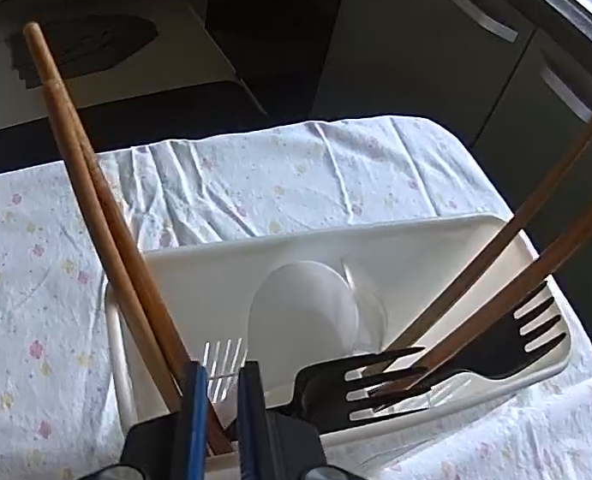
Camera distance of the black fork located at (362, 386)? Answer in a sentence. Relative to the camera, the black fork located at (362, 386) sits at a depth of 14.5 cm.
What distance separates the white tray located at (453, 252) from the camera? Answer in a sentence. The distance from the camera to the white tray located at (453, 252) is 18.0 cm.
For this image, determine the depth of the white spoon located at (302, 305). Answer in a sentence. The white spoon located at (302, 305) is at a depth of 15.6 cm.
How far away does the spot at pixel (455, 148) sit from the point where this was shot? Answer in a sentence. Relative to the camera, the spot at pixel (455, 148) sits at a depth of 46.2 cm.
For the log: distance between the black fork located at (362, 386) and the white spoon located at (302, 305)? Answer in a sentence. The distance from the black fork located at (362, 386) to the white spoon located at (302, 305) is 3.0 cm.
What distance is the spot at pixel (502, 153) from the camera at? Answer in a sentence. The spot at pixel (502, 153) appears at a camera distance of 72.4 cm.
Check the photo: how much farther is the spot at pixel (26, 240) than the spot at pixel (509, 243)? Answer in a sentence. The depth offset of the spot at pixel (26, 240) relative to the spot at pixel (509, 243) is 14.0 cm.
